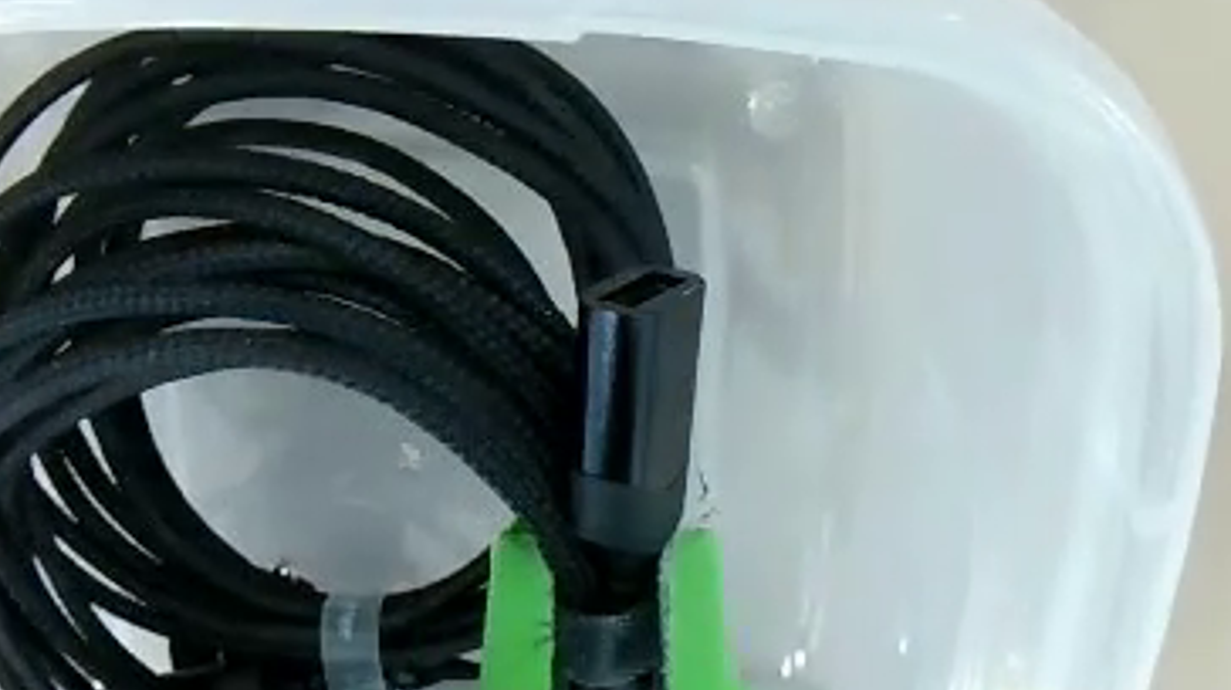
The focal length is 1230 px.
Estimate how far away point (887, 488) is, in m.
0.25
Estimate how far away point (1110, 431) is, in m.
0.12
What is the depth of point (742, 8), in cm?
10.3
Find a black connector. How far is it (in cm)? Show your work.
Position in the image: (640, 323)
Opposite edges: (583, 407), (691, 415)
Size in the image = √((691 − 583)² + (415 − 407)²) = 108 px
Real size ≈ 1.2 cm
Distance from the camera = focal length × real size ÷ size in the image = 1230 × 1.2 ÷ 108 = 13.7 cm
